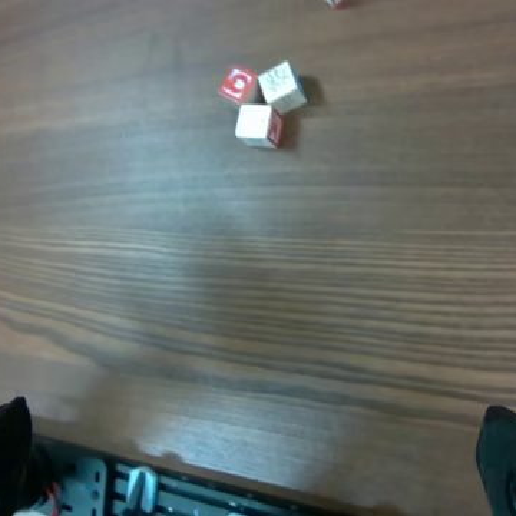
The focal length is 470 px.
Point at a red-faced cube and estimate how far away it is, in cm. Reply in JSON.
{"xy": [240, 91], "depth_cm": 42.3}
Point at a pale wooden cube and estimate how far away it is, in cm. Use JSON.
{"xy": [281, 86], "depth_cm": 40.6}
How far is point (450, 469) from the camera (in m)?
0.345
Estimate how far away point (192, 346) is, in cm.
44.6
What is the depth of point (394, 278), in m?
0.378
